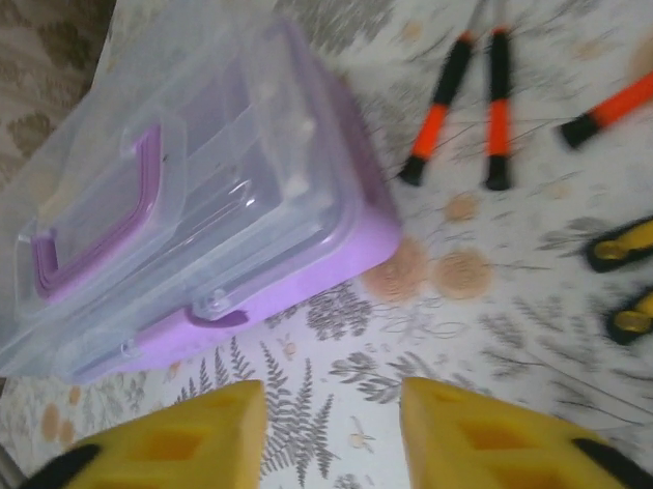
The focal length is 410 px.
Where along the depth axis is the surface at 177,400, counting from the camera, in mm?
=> Roughly 332 millimeters
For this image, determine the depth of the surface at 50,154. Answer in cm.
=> Roughly 28.6 centimeters
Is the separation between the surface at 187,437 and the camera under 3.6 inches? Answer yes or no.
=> Yes
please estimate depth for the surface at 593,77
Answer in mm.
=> Roughly 204 millimeters
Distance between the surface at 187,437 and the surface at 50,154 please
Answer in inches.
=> Roughly 11.5 inches
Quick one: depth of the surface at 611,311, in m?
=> Roughly 0.181 meters
